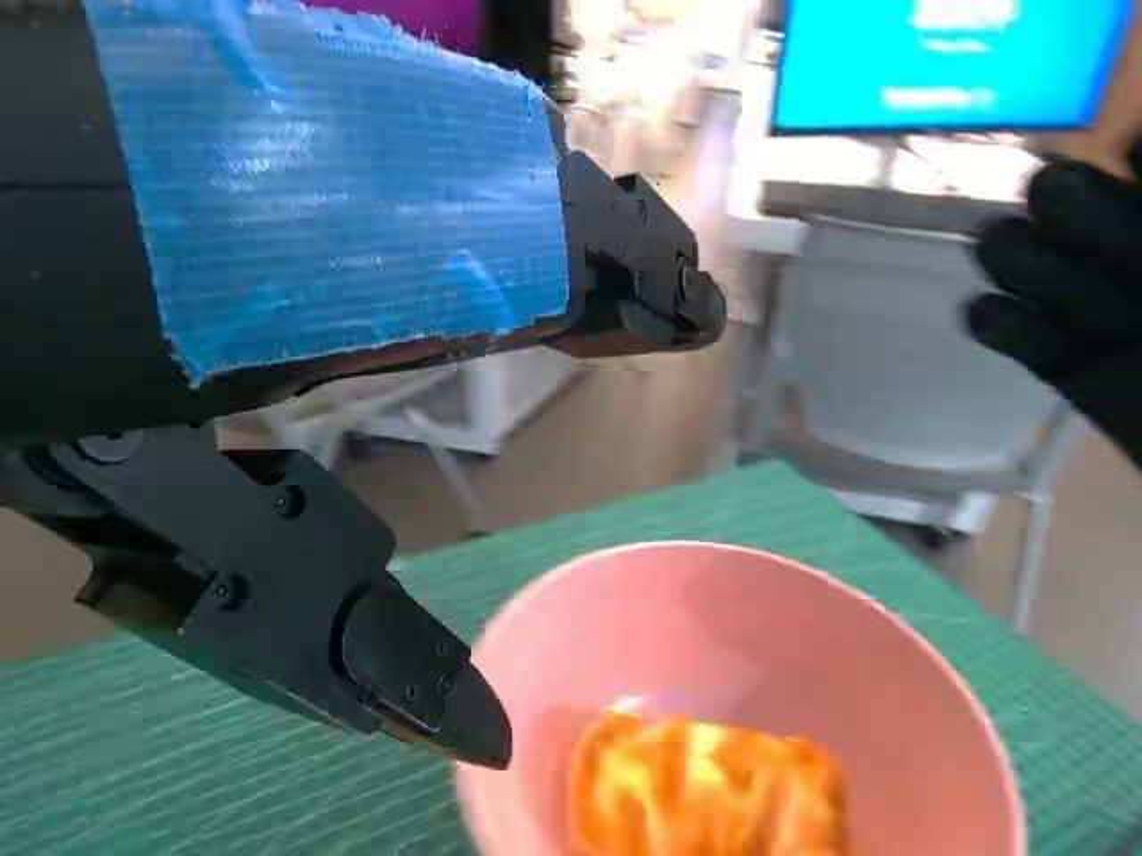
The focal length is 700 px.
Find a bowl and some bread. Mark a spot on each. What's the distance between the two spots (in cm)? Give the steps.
Bowl: at (837, 623), depth ≈ 32.4 cm
Bread: at (707, 794), depth ≈ 27.6 cm
Difference in the image plane ≈ 8.9 cm
Depth difference = 32.4 - 27.6 = 4.8 cm
Total distance = √(difference in the image plane² + depth difference²) = √(8.9² + 4.8²) = 10.1 cm
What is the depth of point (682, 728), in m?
0.29
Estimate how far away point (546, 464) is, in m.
1.89
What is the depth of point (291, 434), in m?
1.16
